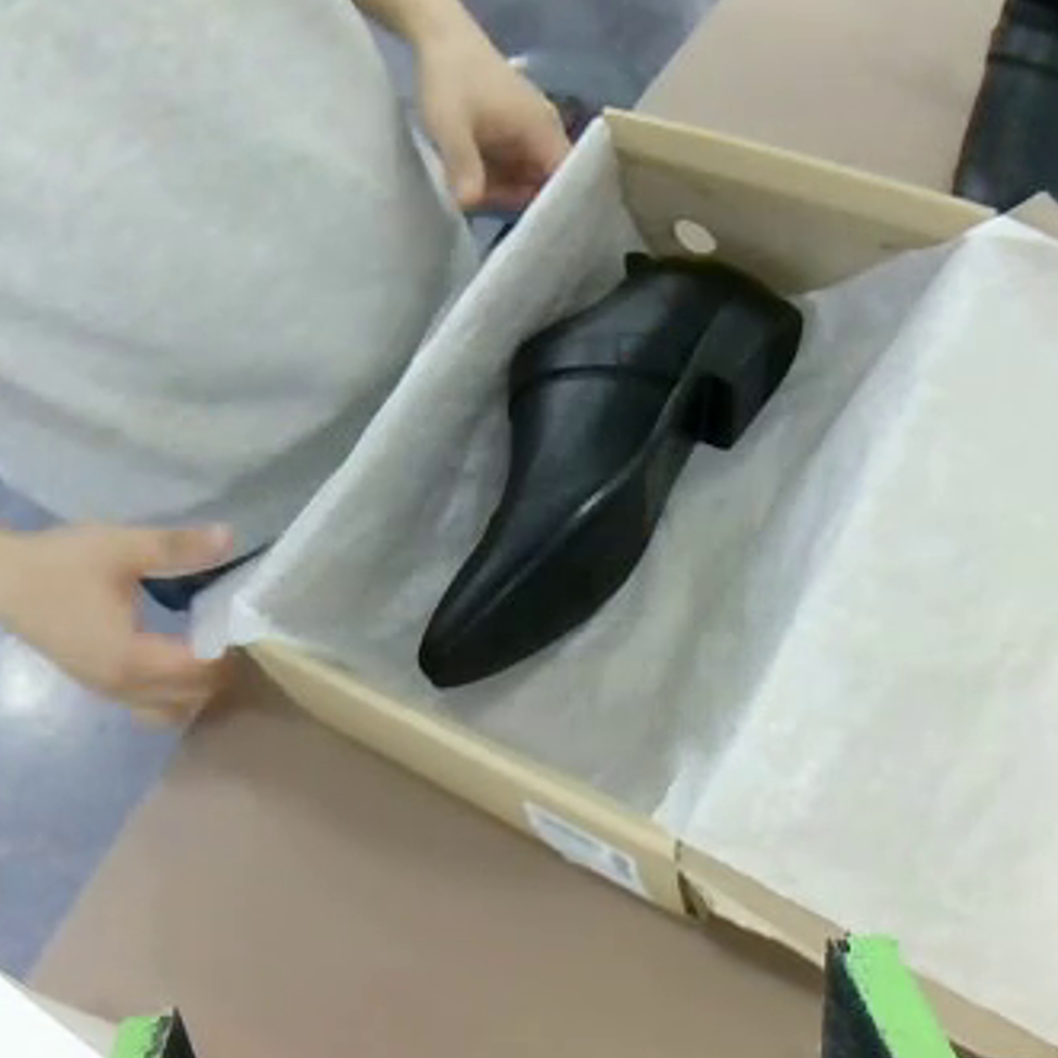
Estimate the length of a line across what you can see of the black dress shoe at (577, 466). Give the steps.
Physical size: about 8.9 cm
Edge pixels: (510, 412), (655, 528)
Size in the image = sqrt((655 - 510)^2 + (528 - 412)^2) = 186 px
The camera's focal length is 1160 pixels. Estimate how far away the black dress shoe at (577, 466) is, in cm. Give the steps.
Depth = focal length * physical size / size in the image = 1160 * 8.9 / 186 = 55.5 cm
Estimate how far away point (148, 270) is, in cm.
56.2
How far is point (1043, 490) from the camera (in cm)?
45.4
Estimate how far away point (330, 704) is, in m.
0.495
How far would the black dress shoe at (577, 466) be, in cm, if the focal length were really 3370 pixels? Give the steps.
Depth = focal length * physical size / size in the image = 3370 * 8.9 / 186 = 161.3 cm
